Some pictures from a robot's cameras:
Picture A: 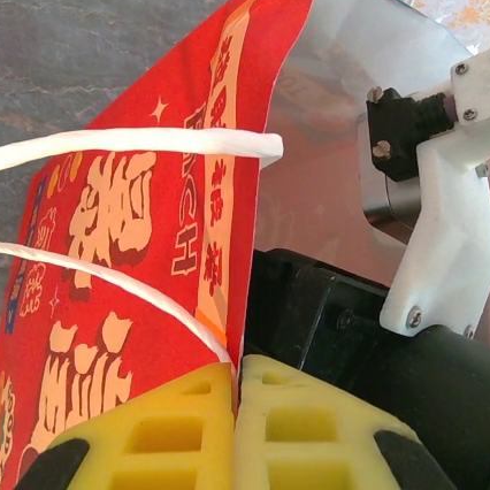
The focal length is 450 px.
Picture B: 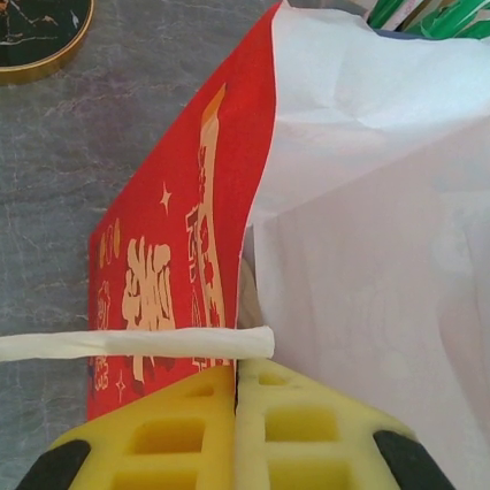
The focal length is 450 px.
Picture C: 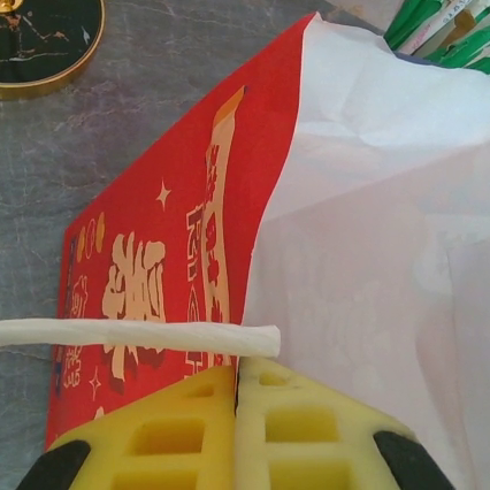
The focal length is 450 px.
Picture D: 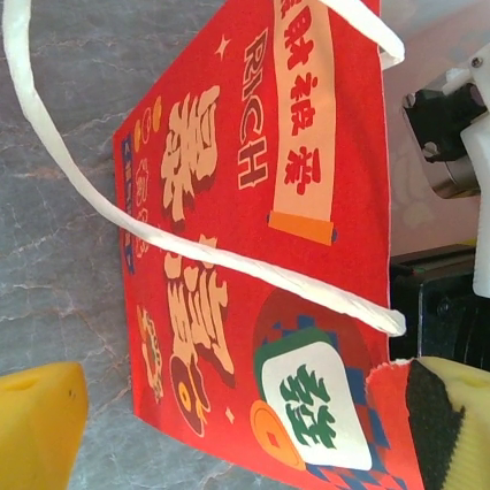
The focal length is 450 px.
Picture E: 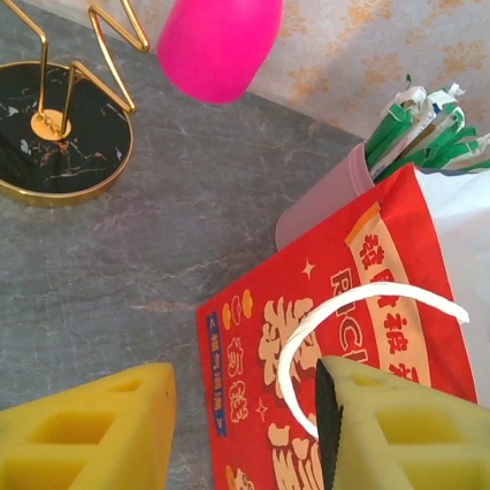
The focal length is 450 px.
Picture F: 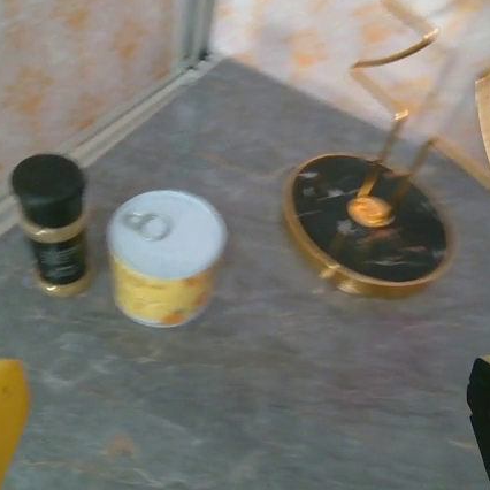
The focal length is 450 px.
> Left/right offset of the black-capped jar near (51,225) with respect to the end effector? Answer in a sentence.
The lateral move that lines the hand up with the black-capped jar near (51,225) is 4 inches left.
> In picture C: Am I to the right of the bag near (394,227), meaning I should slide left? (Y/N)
N
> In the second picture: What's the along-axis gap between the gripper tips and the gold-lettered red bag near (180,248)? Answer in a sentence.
The gold-lettered red bag near (180,248) lies ahead of the gripper tips, along the gripper axis, by 2 inches.
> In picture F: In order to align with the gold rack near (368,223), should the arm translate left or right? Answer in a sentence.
The side of the gripper that the gold rack near (368,223) is on is the right.
